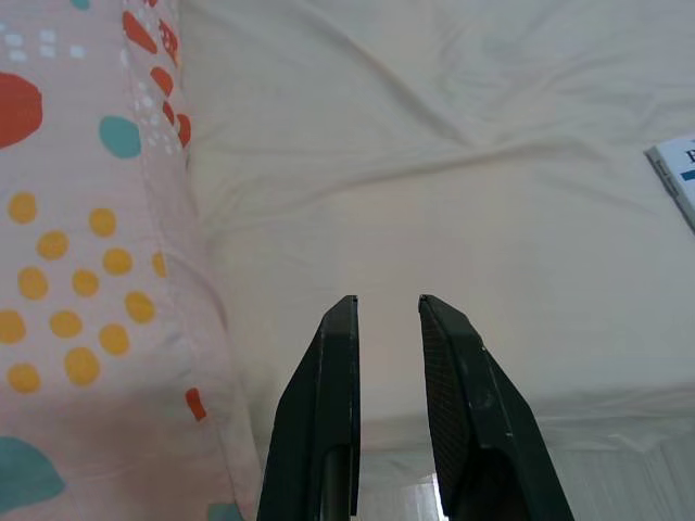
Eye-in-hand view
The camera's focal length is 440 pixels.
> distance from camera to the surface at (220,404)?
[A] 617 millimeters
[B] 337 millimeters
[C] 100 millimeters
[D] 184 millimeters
D
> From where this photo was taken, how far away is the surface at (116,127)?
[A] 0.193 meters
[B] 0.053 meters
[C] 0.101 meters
A
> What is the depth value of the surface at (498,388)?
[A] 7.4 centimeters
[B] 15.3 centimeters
A
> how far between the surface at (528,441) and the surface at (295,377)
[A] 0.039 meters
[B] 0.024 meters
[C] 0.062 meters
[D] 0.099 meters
A
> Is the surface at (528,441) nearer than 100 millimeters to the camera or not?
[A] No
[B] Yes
B
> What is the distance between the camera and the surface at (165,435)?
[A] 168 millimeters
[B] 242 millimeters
A
